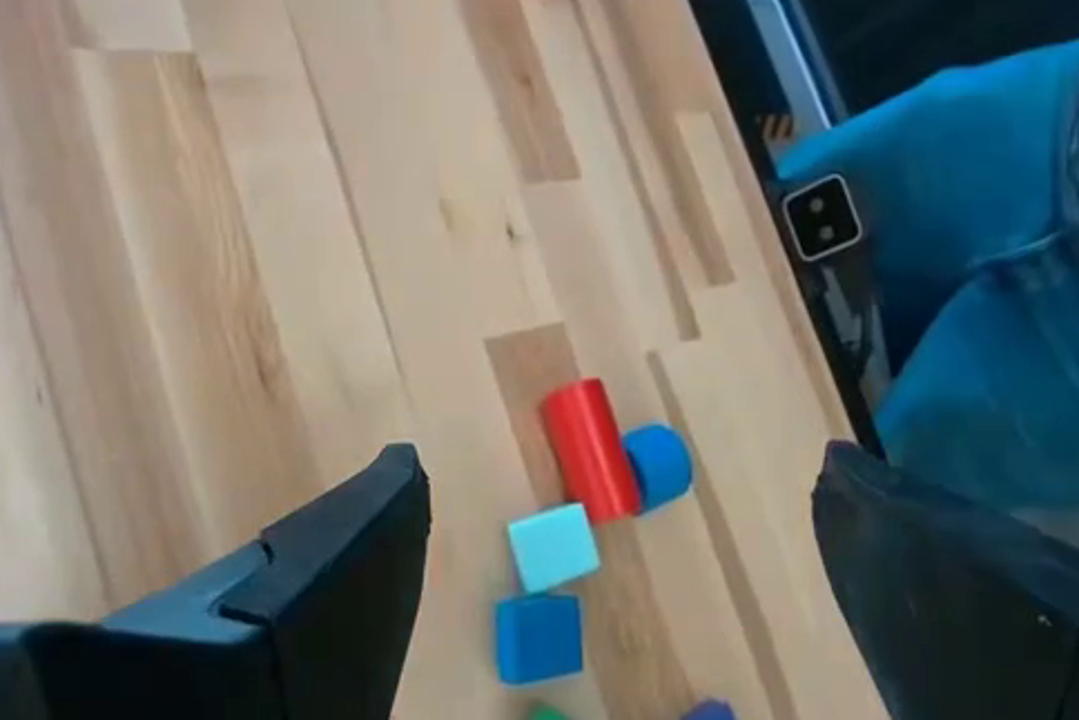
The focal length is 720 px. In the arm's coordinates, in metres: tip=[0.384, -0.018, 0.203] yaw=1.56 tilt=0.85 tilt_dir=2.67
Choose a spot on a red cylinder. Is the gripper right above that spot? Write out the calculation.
Red cylinder: pixel (591, 449)
Going straight down, the gripper lands at: (348, 584)
Error right in the picture ≈ 0.094 m
Error up in the picture ≈ 0.059 m
Picture right, in the arm's axes = (cos(yaw), sin(yaw)) = (cos(1.56), sin(1.56)) = (0.011, 1.000)
Picture up, in the arm's axes = (-sin(yaw), cos(yaw)) = (-1.000, 0.011)
Move = error right × picture right + error up × picture up = 0.094 × (0.011, 1.000) + 0.059 × (-1.000, 0.011) = (-0.058, 0.095) m
Goal = tip + move = (0.384, -0.018) + (-0.058, 0.095) = (0.326, 0.077) m
Distance to move = √((-0.058)² + 0.095²) = 0.111 m
Lined up (within 0.02 m)? 0.111 ≥ 0.02, so no
